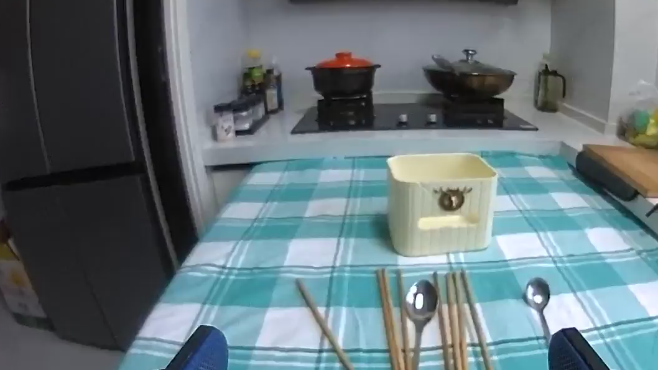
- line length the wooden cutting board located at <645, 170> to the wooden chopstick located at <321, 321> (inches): 30.3
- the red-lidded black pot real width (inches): 7.9
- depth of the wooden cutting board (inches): 28.9
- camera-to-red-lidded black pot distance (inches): 45.3
